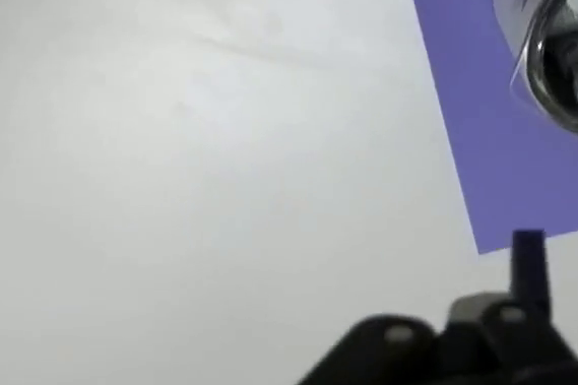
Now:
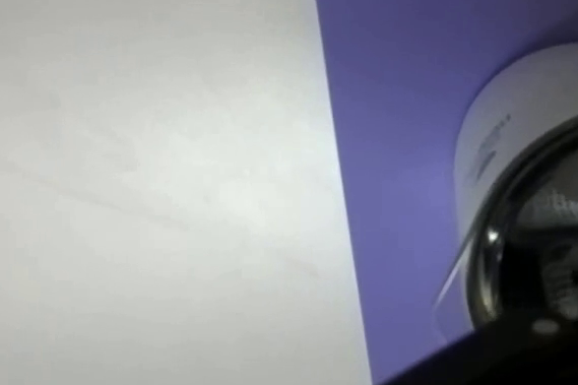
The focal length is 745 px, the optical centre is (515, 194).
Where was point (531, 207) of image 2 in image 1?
[554, 22]
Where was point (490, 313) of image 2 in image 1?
[539, 85]
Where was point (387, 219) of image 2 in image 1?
[451, 45]
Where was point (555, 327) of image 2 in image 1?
on the gripper
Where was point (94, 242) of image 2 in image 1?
[262, 85]
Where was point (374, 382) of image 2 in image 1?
[454, 156]
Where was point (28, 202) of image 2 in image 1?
[216, 64]
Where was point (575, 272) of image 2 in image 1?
out of view
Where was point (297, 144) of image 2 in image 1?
[385, 1]
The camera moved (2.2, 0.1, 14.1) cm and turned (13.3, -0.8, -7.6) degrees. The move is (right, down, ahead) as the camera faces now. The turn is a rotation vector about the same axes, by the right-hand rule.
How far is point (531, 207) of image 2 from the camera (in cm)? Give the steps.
Same point in image 1: (554, 22)
Lens distortion: small
With the camera's turn undone = (554, 22) rotated by (-13.3, 0.8, 7.6) degrees = (574, 204)
Parallax in x = 574 - 531 = 43 px
Pixels from centre = 574 - 515 = 59 px
Depth = (focal length * move right - pixels from centre * move ahead) / parallax = (745 * 2.2 - 59 * 14.1) / 43 = (1639 - 831.9) / 43 = 807.1 / 43 = 18.8 cm
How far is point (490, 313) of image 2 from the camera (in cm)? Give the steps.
Same point in image 1: (539, 85)
Lens distortion: small
With the camera's turn undone = (539, 85) rotated by (-13.3, 0.8, 7.6) degrees = (552, 263)
Parallax in x = 552 - 490 = 62 px
Pixels from centre = 552 - 515 = 37 px
Depth = (focal length * move right - pixels from centre * move ahead) / parallax = (745 * 2.2 - 37 * 14.1) / 62 = (1639 - 521.7) / 62 = 1117.3 / 62 = 18.0 cm
